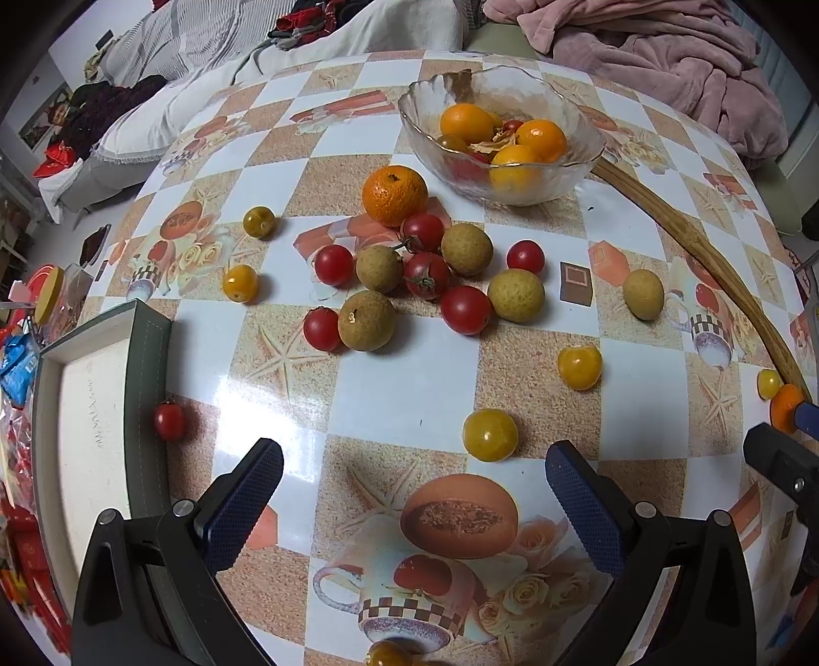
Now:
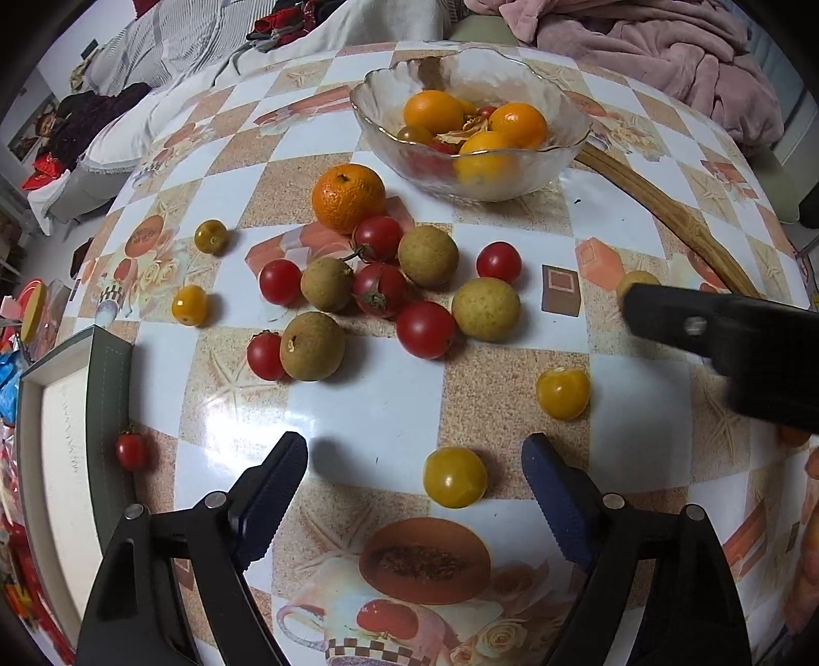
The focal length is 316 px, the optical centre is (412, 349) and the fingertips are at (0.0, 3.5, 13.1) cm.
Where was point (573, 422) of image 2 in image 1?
[587, 393]
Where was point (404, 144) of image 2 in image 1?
[449, 152]
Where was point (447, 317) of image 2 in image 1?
[485, 300]
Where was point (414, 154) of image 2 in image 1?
[457, 161]
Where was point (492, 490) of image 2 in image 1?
[520, 450]
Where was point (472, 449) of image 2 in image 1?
[504, 411]
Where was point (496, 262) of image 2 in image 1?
[524, 256]
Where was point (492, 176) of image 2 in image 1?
[520, 185]
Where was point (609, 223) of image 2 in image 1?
[618, 229]
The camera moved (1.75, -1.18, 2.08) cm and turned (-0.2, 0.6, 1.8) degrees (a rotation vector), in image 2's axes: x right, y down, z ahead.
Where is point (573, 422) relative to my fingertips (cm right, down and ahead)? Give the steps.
Match in image 1: (587, 393)
Lens distortion: too large to triangulate
Depth ≈ 11.8 cm
Right of the camera ≈ 6.8 cm
Down from the camera ≈ 3.0 cm
Offset = (right, down, depth) - fingertips = (6.8, 3.0, 11.8) - (0.0, 3.5, 13.1) = (6.8, -0.5, -1.3) cm
Between the fingers? no
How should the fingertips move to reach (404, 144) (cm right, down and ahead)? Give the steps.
Match in image 1: (449, 152)
Lens distortion: too large to triangulate
Depth ≈ 11.2 cm
Right of the camera ≈ -0.3 cm
Down from the camera ≈ -8.6 cm
Offset = (right, down, depth) - fingertips = (-0.3, -8.6, 11.2) - (0.0, 3.5, 13.1) = (-0.3, -12.1, -1.9) cm
Between the fingers? no
